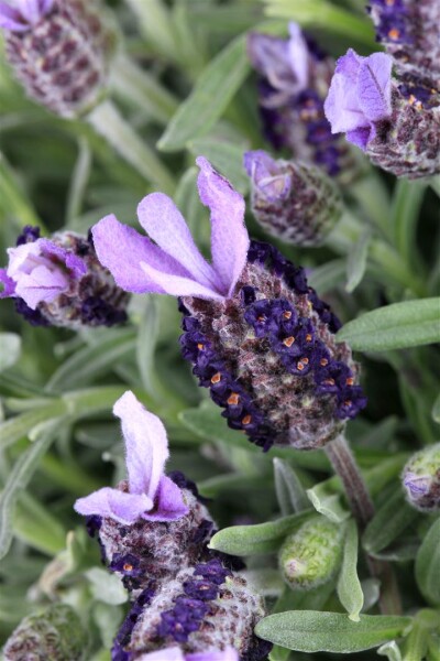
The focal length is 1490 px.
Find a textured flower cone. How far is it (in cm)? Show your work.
Pixel: (273, 356)
Edges: (235, 288), (323, 444)
Apparent size = √((323 - 235)² + (444 - 288)²) = 179 px
Physical size ≈ 2.2 cm
Depth = focal length · physical size / apparent size = 1490 · 2.2 / 179 = 18.3 cm
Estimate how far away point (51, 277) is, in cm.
19.3
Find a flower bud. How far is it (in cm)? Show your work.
Pixel: (293, 199)
Edges: (244, 158), (329, 231)
Apparent size = √((329 - 244)² + (231 - 158)²) = 112 px
Physical size ≈ 1.6 cm
Depth = focal length · physical size / apparent size = 1490 · 1.6 / 112 = 21.3 cm
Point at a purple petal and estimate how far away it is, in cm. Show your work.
Pixel: (223, 225)
Edges: (202, 156), (231, 293)
Apparent size = √((231 - 202)² + (293 - 156)²) = 140 px
Physical size ≈ 1.6 cm
Depth = focal length · physical size / apparent size = 1490 · 1.6 / 140 = 17.0 cm
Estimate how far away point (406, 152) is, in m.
0.190
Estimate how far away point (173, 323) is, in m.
0.241
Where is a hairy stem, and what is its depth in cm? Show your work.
Pixel: (363, 518)
Edges: (337, 439), (396, 613)
Apparent size = √((396 - 337)² + (613 - 439)²) = 184 px
Physical size ≈ 2.5 cm
Depth = focal length · physical size / apparent size = 1490 · 2.5 / 184 = 20.2 cm
